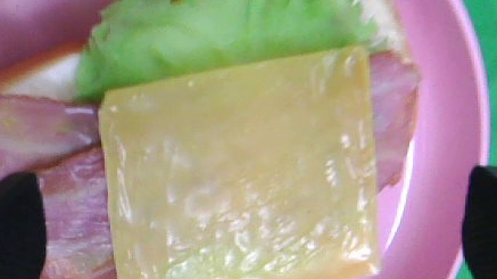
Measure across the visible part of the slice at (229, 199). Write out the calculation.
Real span ≈ 8.8 cm
Opposite edges: (110, 220), (376, 175)
Apparent span = √((376 − 110)² + (220 − 175)²) = 270 px
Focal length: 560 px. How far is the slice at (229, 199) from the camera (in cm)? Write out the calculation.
Distance from the camera = focal length × real span / apparent span = 560 × 8.8 / 270 = 18.3 cm
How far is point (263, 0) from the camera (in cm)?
17.3
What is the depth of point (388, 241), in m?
0.232
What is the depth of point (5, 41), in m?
0.165
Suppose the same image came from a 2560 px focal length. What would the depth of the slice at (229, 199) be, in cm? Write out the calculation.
Distance from the camera = focal length × real span / apparent span = 2560 × 8.8 / 270 = 83.4 cm
